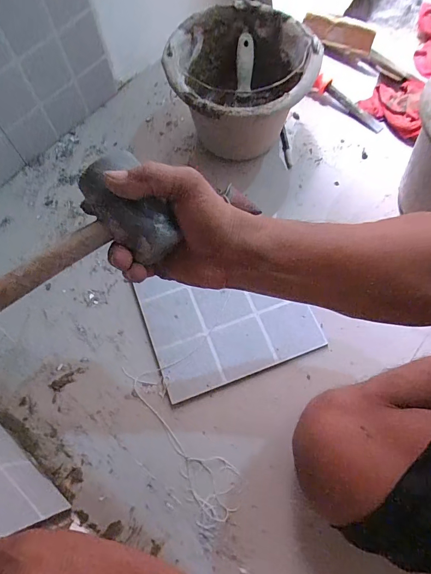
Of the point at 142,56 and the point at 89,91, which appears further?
the point at 142,56

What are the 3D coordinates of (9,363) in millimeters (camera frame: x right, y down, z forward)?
(-321, 119, 560)

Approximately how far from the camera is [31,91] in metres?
0.630

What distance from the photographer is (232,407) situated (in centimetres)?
52.5

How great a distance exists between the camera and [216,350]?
0.553 m

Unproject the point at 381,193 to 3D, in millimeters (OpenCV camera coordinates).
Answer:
(298, -169, 663)

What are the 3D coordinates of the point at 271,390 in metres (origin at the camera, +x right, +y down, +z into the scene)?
(0.082, 0.151, 0.533)

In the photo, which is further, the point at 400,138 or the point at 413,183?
the point at 400,138

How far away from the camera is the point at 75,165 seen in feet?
2.273

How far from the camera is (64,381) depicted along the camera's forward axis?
0.542 meters

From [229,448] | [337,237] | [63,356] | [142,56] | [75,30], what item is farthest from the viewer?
[142,56]

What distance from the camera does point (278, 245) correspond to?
1.010 feet

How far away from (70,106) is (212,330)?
517 millimetres

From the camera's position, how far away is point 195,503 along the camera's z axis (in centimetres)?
48.1

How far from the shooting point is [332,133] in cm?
71.9

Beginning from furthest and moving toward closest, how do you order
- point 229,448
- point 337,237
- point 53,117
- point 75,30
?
point 53,117, point 75,30, point 229,448, point 337,237

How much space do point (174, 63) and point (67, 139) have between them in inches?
11.23

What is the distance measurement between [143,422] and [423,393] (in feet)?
1.196

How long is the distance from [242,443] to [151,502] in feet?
0.470

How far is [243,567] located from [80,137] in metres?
0.769

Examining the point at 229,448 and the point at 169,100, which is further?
the point at 169,100

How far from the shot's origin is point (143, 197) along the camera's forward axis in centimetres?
27.8

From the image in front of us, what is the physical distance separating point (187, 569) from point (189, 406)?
0.193m
